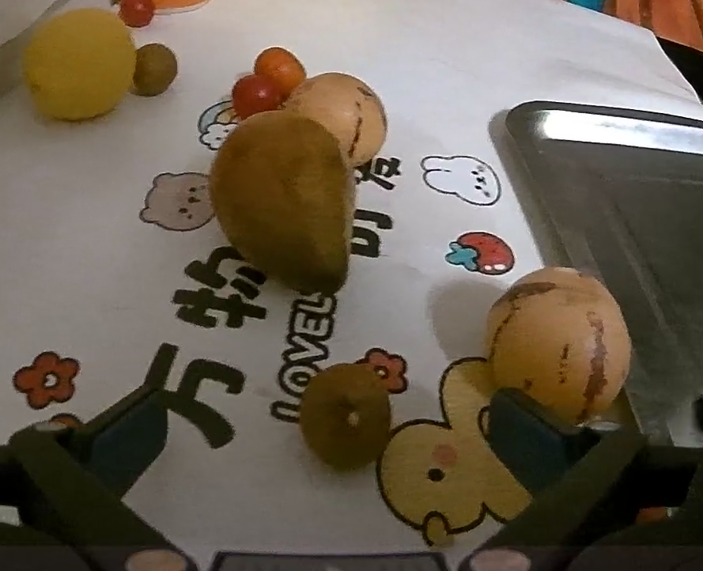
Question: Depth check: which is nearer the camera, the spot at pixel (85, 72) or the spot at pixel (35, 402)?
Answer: the spot at pixel (35, 402)

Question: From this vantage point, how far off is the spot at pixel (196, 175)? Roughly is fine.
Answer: 25 centimeters

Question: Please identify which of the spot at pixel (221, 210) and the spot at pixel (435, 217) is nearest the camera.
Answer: the spot at pixel (221, 210)

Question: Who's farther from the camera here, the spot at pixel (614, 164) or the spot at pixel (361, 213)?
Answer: the spot at pixel (614, 164)

